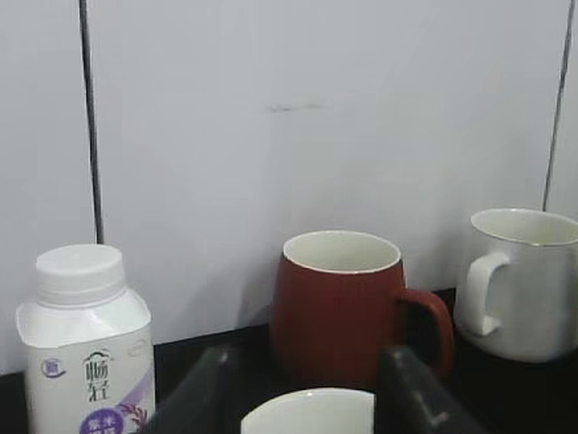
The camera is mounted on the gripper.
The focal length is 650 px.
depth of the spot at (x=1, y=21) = 0.375 m
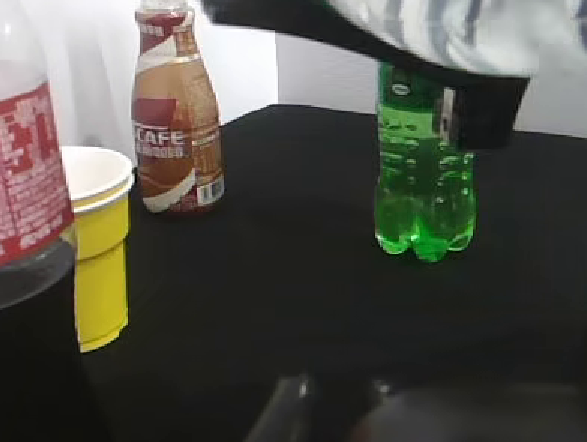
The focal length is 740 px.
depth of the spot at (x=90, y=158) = 0.381 m
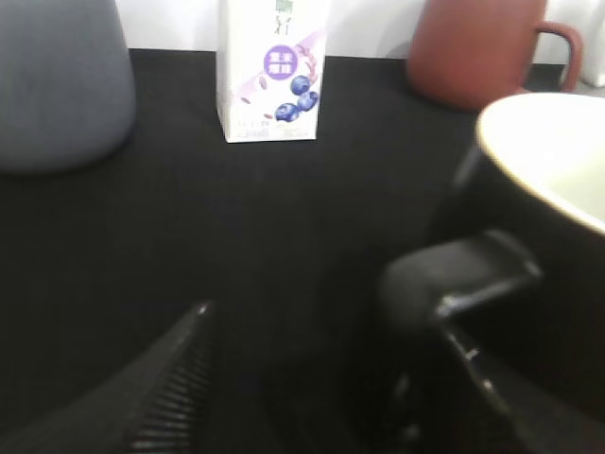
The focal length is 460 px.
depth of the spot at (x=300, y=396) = 0.143 m
